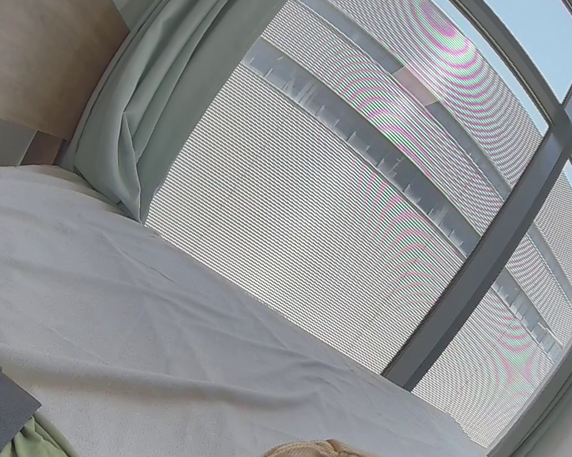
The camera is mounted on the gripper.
- From where this photo was taken, how far away is the spot at pixel (512, 149)?
(1) 823 millimetres
(2) 1395 millimetres
- 2
- From where this photo was taken, how far away is the spot at pixel (168, 338)?
(1) 1397 millimetres
(2) 421 millimetres
(3) 767 millimetres
(4) 2543 millimetres
- 2
- From where this photo was taken, how far away is the spot at pixel (300, 402)?
(1) 486 millimetres
(2) 233 millimetres
(3) 1014 millimetres
- 1
- From where this photo was taken, how far away is the spot at pixel (225, 212)?
(1) 240 millimetres
(2) 1102 millimetres
(3) 663 millimetres
(4) 398 millimetres
- 2
- From where this photo was taken, how far away is the spot at pixel (354, 307)?
(1) 2778 millimetres
(2) 1272 millimetres
(3) 582 millimetres
(4) 267 millimetres
- 2
- From where this photo was taken, how far away is the spot at pixel (269, 229)?
(1) 1145 millimetres
(2) 1997 millimetres
- 1
- Depth reading at the spot at pixel (247, 80)?
(1) 1075 millimetres
(2) 1849 millimetres
- 1
- How far would I have to move to get from the spot at pixel (512, 149) to the spot at pixel (168, 338) in a straight line?
(1) 3736 millimetres
(2) 796 millimetres
(3) 1725 millimetres
- 3
